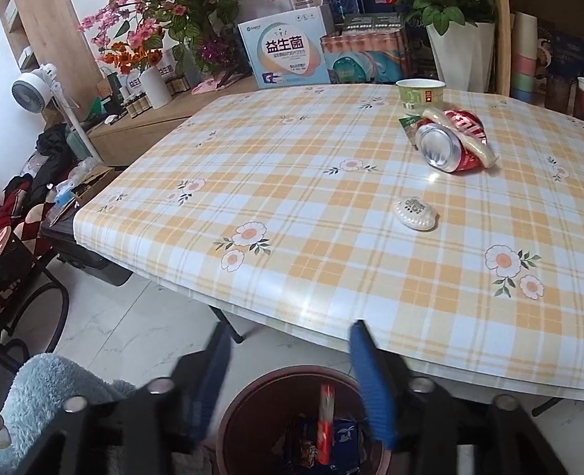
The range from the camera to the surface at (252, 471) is 16 inches.
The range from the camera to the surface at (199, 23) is 35 inches.
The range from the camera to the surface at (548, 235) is 9 inches.
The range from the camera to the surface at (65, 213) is 42 inches.
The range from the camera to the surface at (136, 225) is 16 inches.
